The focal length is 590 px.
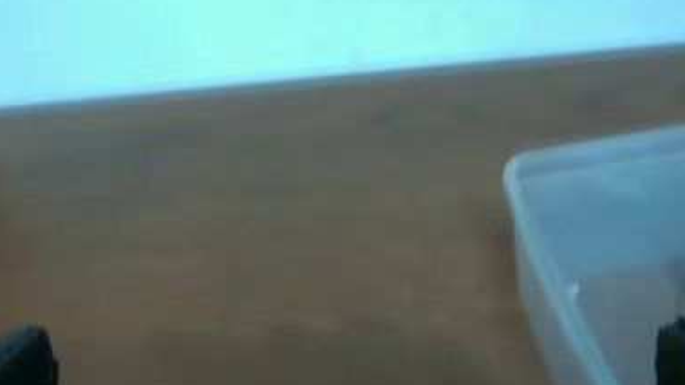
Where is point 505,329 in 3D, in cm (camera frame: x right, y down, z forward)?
(9.8, 8.2, 35.6)

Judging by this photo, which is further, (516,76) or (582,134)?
(516,76)

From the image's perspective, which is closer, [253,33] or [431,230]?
[431,230]

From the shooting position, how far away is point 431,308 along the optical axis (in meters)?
0.377

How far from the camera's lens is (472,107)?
1.825 ft

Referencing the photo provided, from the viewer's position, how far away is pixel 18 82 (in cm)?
69.7

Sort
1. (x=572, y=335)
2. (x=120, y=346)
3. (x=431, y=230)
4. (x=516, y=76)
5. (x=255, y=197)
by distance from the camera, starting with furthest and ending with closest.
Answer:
(x=516, y=76), (x=255, y=197), (x=431, y=230), (x=120, y=346), (x=572, y=335)

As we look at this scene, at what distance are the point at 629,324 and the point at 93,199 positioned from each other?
0.435 m

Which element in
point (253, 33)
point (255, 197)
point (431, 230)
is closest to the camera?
point (431, 230)

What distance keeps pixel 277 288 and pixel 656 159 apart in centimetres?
25.4

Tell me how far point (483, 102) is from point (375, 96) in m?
0.111

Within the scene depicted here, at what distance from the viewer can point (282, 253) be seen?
437 mm

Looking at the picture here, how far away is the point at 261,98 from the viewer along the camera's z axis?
0.631 meters

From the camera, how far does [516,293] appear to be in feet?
1.232

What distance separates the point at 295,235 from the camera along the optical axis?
17.77 inches

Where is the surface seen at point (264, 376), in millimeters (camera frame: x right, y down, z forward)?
(-45, 107, 357)

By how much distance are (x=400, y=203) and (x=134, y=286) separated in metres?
0.204

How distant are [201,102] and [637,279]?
46.4 cm

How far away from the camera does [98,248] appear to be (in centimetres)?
47.3

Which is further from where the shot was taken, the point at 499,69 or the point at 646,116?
the point at 499,69

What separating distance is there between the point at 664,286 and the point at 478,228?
0.413ft

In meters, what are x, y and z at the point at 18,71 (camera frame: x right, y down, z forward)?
(-0.374, -0.141, 0.688)

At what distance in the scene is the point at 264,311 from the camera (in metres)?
0.396
